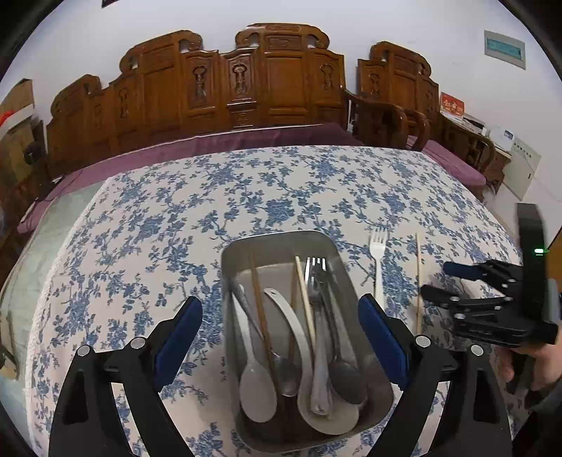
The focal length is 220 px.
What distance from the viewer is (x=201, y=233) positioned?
1.039 ft

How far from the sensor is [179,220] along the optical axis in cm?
34.0

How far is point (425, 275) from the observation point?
25.9 centimetres

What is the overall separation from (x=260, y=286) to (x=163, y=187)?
337 millimetres

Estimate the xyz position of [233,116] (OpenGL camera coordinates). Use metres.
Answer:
(-0.253, 0.656, -1.004)

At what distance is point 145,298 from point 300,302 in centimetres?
19.7

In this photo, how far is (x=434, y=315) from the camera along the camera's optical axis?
0.703 feet

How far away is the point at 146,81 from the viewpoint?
2.599 feet

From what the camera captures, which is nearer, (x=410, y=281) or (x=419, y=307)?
(x=419, y=307)

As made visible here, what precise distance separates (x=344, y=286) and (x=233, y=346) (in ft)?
0.42

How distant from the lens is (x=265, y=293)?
0.23m

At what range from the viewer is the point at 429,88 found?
97.4 centimetres

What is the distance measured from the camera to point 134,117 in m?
0.88

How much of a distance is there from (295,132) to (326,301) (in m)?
0.95

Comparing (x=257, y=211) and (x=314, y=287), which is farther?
(x=257, y=211)

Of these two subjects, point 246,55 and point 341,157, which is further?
point 246,55

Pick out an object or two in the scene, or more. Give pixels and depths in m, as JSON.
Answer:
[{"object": "metal tray", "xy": [346, 293], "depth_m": 0.210}]

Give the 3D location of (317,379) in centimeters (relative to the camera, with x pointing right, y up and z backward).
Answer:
(3.2, -12.3, -16.0)
